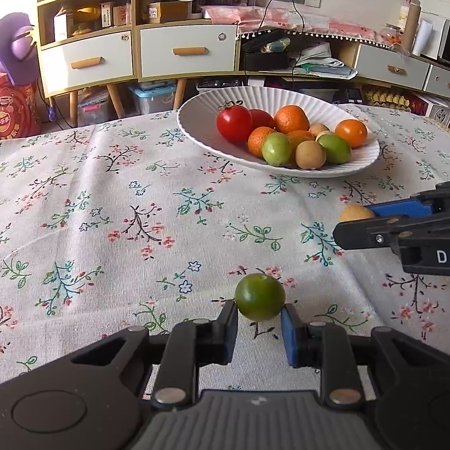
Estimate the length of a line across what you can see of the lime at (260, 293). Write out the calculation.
True size ≈ 2.5 cm
Edges: (252, 319), (267, 275)
Size in pixels = √((267 − 252)² + (319 − 275)²) = 46 px
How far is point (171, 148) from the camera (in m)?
0.30
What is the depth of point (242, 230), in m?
0.23
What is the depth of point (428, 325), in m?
0.18
